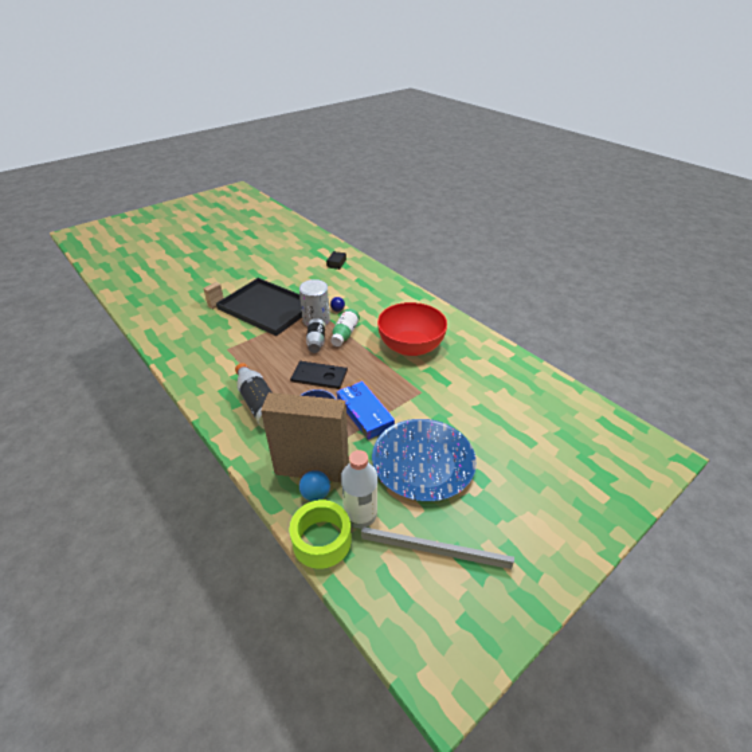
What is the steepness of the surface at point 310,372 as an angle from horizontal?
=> 0 degrees
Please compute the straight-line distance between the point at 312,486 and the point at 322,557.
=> 13.2 cm
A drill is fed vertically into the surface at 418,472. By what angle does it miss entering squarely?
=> 0 degrees
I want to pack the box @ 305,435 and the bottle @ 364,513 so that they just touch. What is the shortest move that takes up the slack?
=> 4.4 cm
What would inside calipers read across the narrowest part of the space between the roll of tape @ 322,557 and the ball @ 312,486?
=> 1.8 cm
